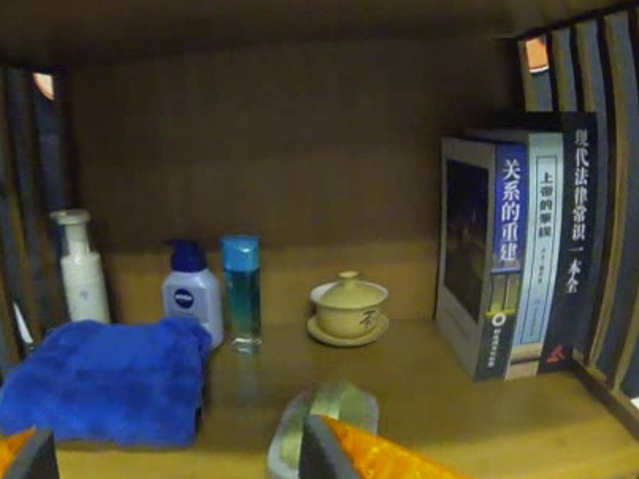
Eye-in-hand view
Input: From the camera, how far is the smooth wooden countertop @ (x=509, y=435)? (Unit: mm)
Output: Around 372mm
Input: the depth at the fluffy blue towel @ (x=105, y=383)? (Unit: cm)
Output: Around 37.3cm
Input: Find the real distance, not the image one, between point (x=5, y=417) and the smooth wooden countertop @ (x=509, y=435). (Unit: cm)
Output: Around 41.0cm
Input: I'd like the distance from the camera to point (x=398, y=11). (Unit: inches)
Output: Around 17.0in
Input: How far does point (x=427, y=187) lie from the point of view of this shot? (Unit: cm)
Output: Around 60.3cm
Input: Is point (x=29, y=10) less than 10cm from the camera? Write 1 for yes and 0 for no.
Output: 0
